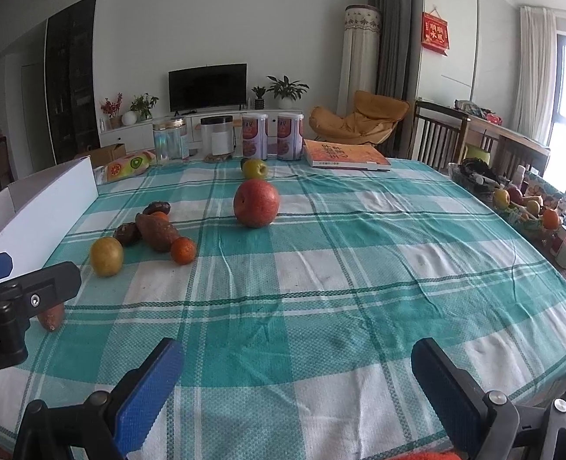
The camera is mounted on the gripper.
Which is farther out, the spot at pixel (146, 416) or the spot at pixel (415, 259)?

The more distant is the spot at pixel (415, 259).

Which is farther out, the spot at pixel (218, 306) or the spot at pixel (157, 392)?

The more distant is the spot at pixel (218, 306).

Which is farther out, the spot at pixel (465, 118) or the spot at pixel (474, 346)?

The more distant is the spot at pixel (465, 118).

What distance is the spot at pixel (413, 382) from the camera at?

The depth is 17.8cm.

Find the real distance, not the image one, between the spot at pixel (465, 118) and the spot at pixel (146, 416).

Roughly 216.7cm in a straight line.

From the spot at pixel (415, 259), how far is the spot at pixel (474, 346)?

The distance is about 14.7cm.

